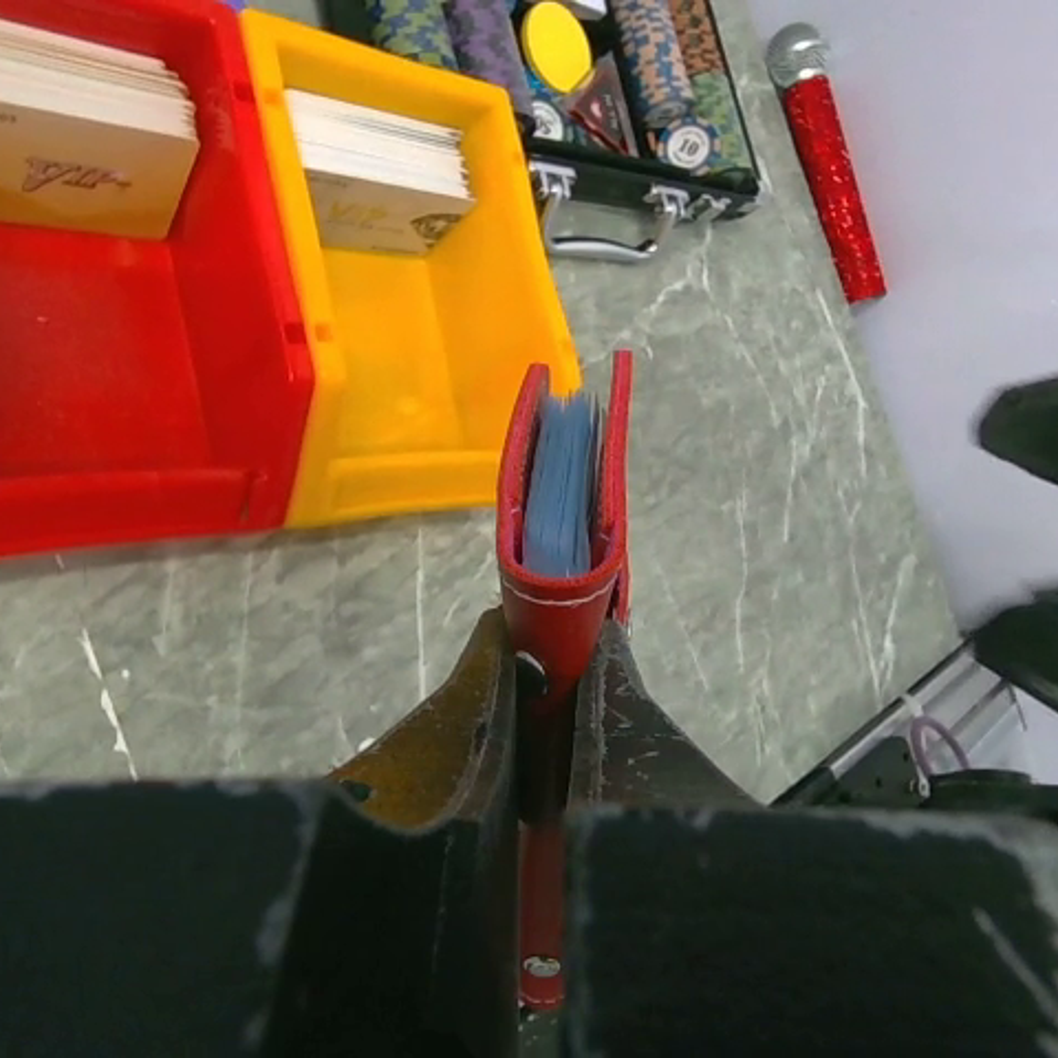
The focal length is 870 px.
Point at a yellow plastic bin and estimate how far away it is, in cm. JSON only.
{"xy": [422, 342], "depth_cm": 41.5}
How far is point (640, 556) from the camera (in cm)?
48.5
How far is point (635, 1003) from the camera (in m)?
0.029
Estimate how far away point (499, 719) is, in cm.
9.6
